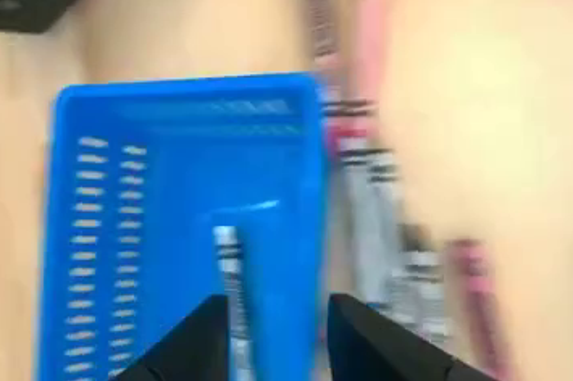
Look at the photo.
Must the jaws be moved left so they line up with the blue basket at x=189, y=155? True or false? true
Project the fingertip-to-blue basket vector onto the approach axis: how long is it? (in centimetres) Close to 14.6 cm.
